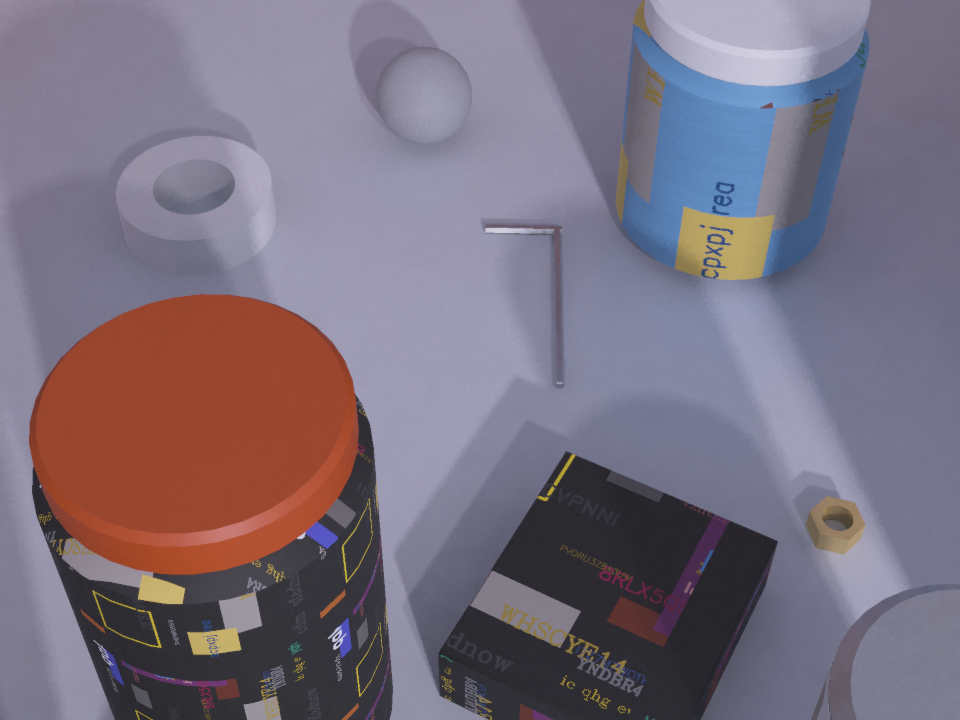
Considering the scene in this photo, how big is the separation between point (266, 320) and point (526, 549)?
13.7 centimetres

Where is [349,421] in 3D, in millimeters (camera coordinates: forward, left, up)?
(339, 30, -14)

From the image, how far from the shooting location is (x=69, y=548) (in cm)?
33.6

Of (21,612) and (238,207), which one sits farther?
(238,207)

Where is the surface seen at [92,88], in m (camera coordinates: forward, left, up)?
(0.646, 0.170, 0.119)

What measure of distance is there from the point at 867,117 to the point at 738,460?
0.201 metres

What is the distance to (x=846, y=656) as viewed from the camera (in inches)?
12.91

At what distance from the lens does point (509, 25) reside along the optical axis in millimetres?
678

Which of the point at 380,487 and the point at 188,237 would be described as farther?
the point at 188,237

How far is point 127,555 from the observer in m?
0.323

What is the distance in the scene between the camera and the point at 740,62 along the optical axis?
0.492 meters

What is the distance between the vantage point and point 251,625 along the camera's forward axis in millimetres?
341

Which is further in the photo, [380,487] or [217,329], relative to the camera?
[380,487]

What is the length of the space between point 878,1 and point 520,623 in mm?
393

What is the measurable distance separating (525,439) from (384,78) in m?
0.174

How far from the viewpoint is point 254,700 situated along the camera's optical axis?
1.200 feet

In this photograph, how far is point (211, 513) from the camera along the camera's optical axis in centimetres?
32.1
